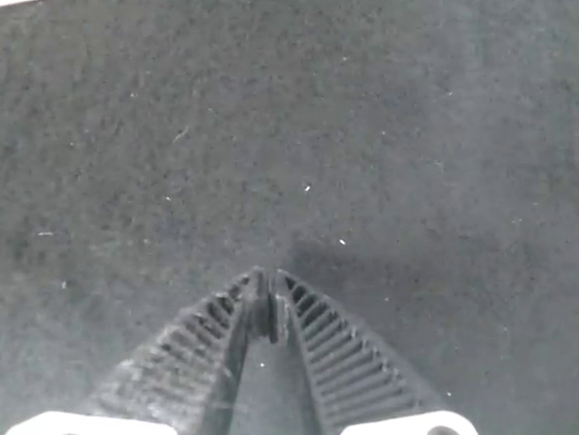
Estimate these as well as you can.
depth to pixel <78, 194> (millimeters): 140
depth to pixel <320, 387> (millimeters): 89
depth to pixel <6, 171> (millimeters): 140
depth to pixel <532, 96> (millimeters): 142
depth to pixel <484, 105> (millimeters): 142
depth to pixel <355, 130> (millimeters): 141
